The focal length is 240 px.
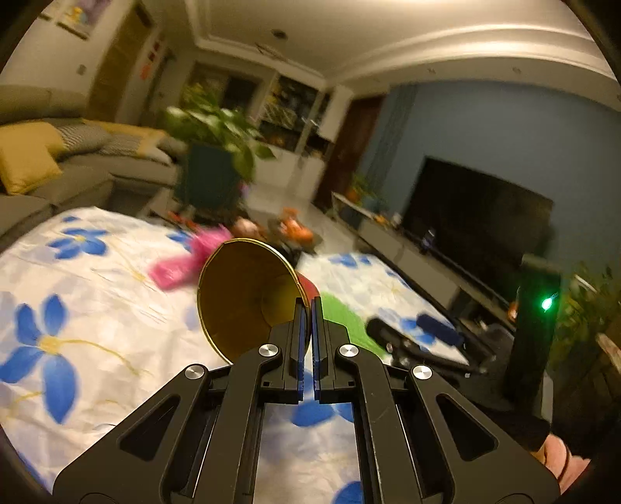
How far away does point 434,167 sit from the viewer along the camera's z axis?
2.029 m

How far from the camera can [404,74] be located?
2.453m

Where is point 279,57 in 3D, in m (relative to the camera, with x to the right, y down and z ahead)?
(-0.455, -2.978, 2.830)

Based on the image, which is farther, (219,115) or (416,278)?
(416,278)

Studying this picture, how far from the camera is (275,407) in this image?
14.7cm

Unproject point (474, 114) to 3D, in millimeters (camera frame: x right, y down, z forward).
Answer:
(1718, -1373, 1710)

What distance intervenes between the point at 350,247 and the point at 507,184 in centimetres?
180.4

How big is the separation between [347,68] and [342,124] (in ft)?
3.926

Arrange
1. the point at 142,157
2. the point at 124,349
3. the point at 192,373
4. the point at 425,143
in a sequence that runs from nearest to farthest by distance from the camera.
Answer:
the point at 192,373
the point at 124,349
the point at 142,157
the point at 425,143

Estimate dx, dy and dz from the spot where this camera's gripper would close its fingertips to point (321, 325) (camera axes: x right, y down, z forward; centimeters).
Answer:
(0.6, -0.1, -3.2)

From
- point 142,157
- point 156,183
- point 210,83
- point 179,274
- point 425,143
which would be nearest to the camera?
point 179,274

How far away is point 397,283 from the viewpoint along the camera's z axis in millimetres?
450

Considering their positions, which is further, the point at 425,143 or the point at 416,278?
the point at 425,143

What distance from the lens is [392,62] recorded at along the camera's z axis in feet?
7.803

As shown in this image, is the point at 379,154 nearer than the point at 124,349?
No

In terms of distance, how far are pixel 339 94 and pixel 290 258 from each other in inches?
189.35

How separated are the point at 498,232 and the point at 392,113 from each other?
2391 mm

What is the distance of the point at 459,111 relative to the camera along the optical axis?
188.4cm

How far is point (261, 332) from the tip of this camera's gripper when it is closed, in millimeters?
48

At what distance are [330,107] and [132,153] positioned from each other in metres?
3.811

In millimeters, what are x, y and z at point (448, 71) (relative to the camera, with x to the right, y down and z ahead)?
(1640, -2057, 1813)

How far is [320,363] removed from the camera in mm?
77

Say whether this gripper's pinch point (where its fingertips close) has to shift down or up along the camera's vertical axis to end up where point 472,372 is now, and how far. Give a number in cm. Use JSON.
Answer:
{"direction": "down", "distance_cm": 4.6}

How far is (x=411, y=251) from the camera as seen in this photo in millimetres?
1885

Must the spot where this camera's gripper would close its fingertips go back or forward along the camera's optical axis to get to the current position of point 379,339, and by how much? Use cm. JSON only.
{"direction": "forward", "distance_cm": 2.7}

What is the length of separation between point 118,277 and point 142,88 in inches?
166.50

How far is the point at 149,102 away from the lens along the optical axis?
3160mm
